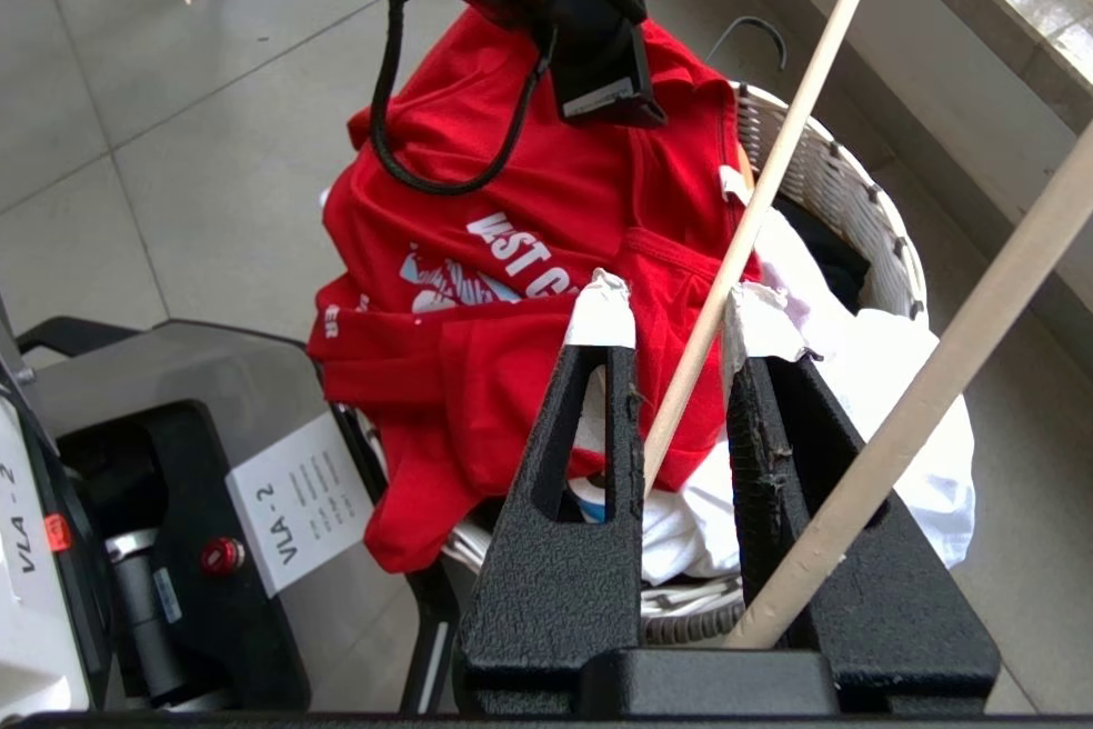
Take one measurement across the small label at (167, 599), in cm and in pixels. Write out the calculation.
Real size ≈ 4.2 cm
Edge pixels: (158, 569), (175, 621)
Size in pixels = √((175 - 158)² + (621 - 569)²) = 55 px
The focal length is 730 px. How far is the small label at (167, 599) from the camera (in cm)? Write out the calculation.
Distance from the camera = focal length · real size / size in pixels = 730 · 4.2 / 55 = 55.7 cm
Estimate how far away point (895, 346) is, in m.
0.403
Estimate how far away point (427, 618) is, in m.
0.499
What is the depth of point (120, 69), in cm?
107.2
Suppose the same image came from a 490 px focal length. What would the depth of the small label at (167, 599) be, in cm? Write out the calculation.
Distance from the camera = focal length · real size / size in pixels = 490 · 4.2 / 55 = 37.4 cm
